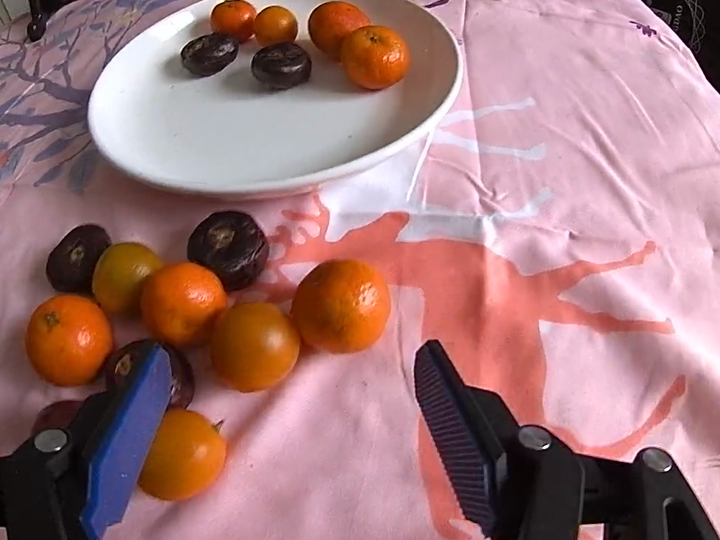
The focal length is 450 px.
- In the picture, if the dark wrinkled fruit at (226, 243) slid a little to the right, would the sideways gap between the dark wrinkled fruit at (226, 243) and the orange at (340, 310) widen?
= no
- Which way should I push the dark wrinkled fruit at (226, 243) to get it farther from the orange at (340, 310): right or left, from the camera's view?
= left
